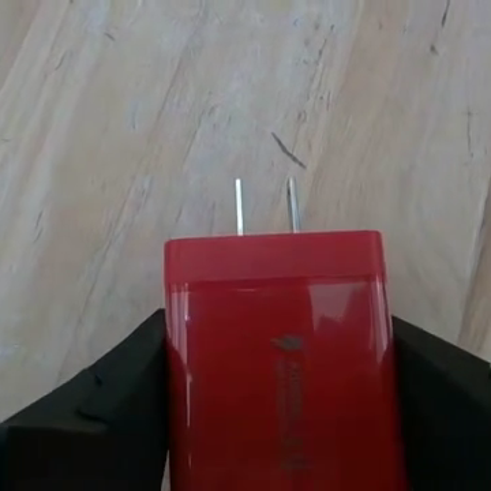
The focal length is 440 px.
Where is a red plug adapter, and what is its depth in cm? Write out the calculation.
Location: (285, 415)
Opposite edges: (170, 366), (393, 360)
Size in pixels = √((393 - 170)² + (366 - 360)²) = 223 px
True size ≈ 4.4 cm
Distance from the camera = focal length × true size / size in pixels = 440 × 4.4 / 223 = 8.7 cm
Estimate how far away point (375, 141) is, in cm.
10.8
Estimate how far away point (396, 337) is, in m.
0.089
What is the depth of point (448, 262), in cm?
10.4
